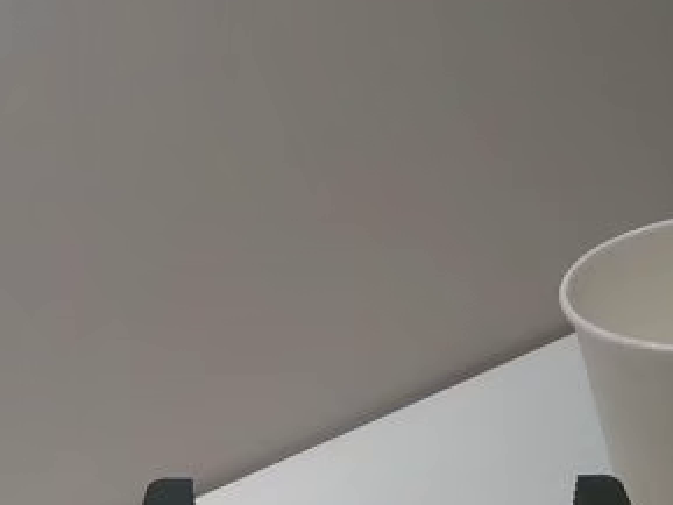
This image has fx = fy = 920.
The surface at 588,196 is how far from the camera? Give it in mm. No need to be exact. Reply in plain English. The surface at 588,196 sits about 459 mm away.
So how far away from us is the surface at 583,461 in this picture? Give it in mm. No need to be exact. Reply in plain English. Somewhere near 366 mm.
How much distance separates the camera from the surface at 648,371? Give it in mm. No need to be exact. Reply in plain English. 224 mm.
